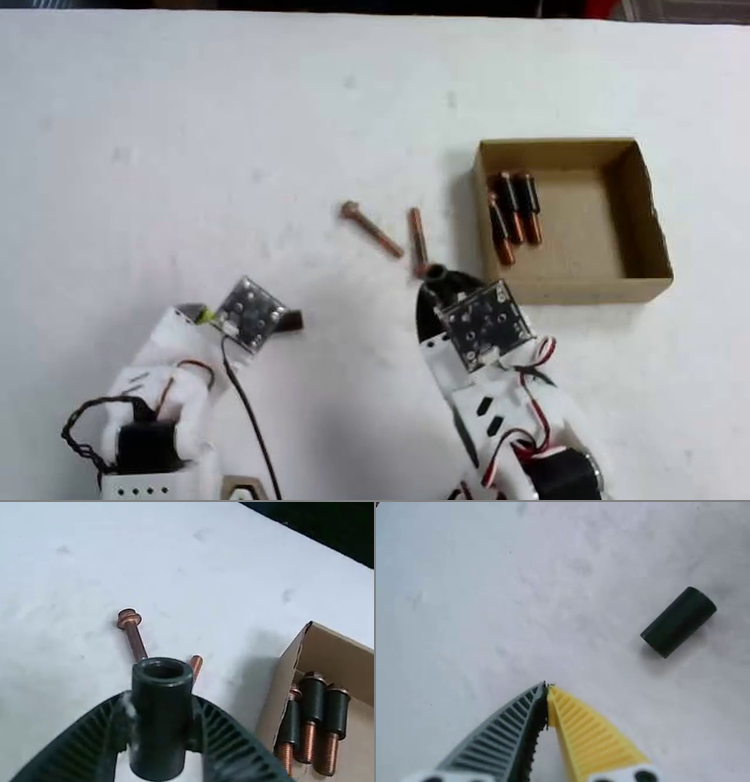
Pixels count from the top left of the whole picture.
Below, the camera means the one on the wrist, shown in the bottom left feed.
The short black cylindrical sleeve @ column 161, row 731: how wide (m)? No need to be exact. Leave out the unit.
0.02
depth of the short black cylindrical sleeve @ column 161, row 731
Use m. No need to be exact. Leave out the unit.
0.12
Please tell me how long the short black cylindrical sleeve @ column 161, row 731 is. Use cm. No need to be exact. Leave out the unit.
4
